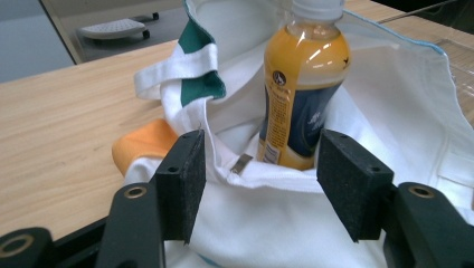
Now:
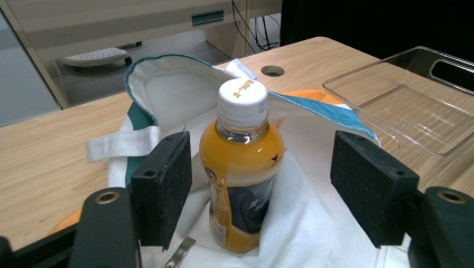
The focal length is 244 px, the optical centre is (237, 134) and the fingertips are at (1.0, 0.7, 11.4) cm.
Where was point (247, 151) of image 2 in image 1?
[321, 48]
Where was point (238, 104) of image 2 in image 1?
out of view
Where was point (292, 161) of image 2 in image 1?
[343, 91]
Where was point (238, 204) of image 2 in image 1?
[300, 115]
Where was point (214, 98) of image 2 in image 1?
[267, 29]
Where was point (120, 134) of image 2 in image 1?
[174, 58]
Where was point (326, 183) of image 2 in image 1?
[378, 115]
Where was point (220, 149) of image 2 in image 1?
[293, 47]
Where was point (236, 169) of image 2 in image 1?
[309, 67]
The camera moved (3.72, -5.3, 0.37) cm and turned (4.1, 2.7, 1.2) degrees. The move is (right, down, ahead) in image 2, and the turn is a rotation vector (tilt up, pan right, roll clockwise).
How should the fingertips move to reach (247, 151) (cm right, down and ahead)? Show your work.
Same point in image 1: (321, 48)
Lens distortion: small
With the camera's turn undone = (321, 48) rotated by (-4.1, -2.7, -1.2) degrees = (305, 67)
Shift in y = 67 - 151 = -84 px
Pixels from centre = 67 - 134 = -67 px
Depth = (focal length * move down - pixels from centre * move ahead) / shift = (244 * (-5.3) - (-67) * 0.37) / (-84) = (-1293.2 - (-24.79)) / (-84) = -1268.41 / (-84) = 15.1 cm
Right of the camera = (x - centre x) * depth / focal length = (247 - 237) * 15.1 / 244 = 0.6 cm
Down from the camera = (y - centre y) * depth / focal length = (151 - 134) * 15.1 / 244 = 1.1 cm
Offset = (right, down, depth) - fingertips = (0.6, 1.1, 15.1) - (1.0, 0.7, 11.4) = (-0.4, 0.4, 3.7) cm
Would the fingertips close on that exact spot? no
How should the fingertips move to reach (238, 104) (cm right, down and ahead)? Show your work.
Same point in image 1: out of view, so can't triangulate
Estimated depth: about 13.5 cm
Right of the camera = (x - centre x) * depth / focal length = (238 - 237) * 13.5 / 244 = 0.1 cm
Down from the camera = (y - centre y) * depth / focal length = (104 - 134) * 13.5 / 244 = -1.7 cm
Offset = (right, down, depth) - fingertips = (0.1, -1.7, 13.5) - (1.0, 0.7, 11.4) = (-0.9, -2.4, 2.1) cm
Would the fingertips close on that exact spot? no
